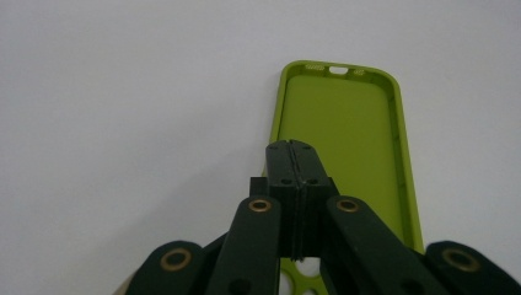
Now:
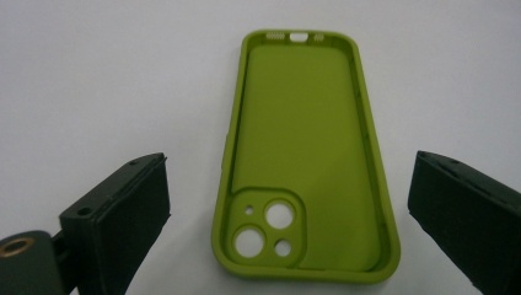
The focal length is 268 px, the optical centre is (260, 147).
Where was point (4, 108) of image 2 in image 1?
[153, 105]
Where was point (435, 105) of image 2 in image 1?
out of view
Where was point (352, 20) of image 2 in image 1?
[479, 54]
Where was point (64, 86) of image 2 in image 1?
[203, 90]
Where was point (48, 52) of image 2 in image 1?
[184, 54]
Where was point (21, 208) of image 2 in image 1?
[182, 205]
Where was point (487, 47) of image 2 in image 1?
out of view
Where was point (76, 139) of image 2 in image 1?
[222, 144]
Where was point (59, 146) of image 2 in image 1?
[207, 149]
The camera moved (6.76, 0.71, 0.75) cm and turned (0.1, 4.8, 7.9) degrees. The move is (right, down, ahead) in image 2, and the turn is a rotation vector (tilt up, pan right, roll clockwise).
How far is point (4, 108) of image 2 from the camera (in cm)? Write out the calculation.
Match in image 1: (153, 105)
Lens distortion: small
Without the rotation = (153, 105) rotated by (-0.1, -4.8, -7.9) degrees = (121, 121)
Disparity in x = 121 - 4 = 117 px
Pixels from centre = 121 - 260 = -139 px
Depth = (focal length · move right - pixels from centre · move ahead) / disparity = (268 · 6.76 - (-139) · 0.75) / 117 = (1811.68 - (-104.25)) / 117 = 1915.93 / 117 = 16.4 cm
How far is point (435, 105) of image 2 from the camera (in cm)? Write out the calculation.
Match in image 1: out of view, so can't triangulate
Depth ≈ 16.3 cm
